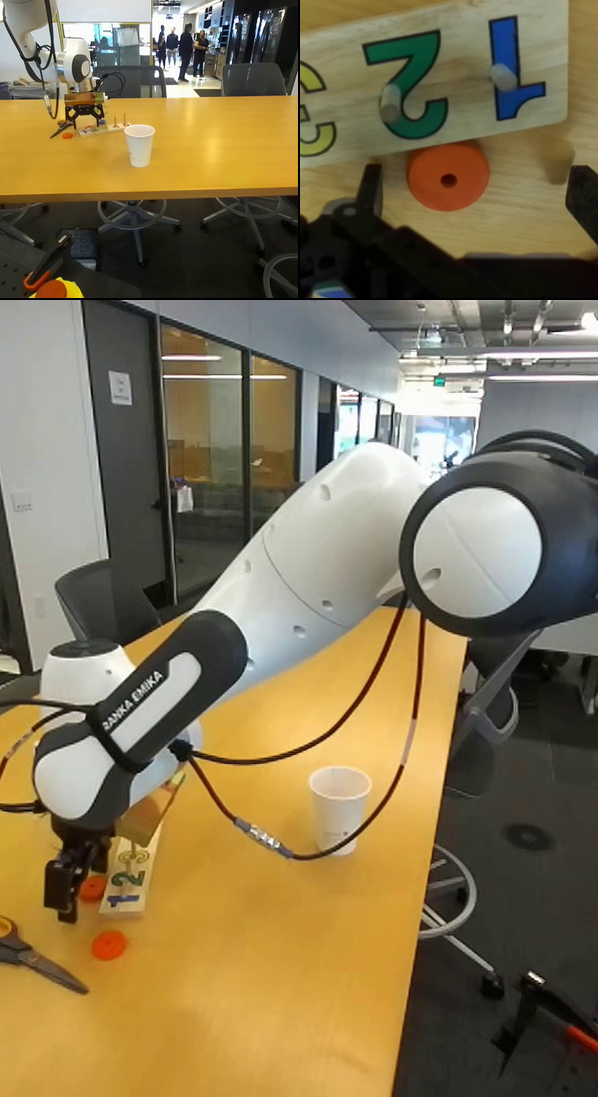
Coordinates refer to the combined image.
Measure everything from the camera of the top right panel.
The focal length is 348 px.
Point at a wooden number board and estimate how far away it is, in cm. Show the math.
Location: (318, 93)
Edge pixels: (325, 29), (351, 159)
Size in the image = sqrt((351 - 325)**2 + (159 - 29)**2) = 133 px
Physical size ~ 5.5 cm
Depth = focal length * physical size / size in the image = 348 * 5.5 / 133 = 14.4 cm
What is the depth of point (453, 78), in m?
0.134
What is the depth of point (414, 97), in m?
0.137
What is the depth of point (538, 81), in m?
0.134
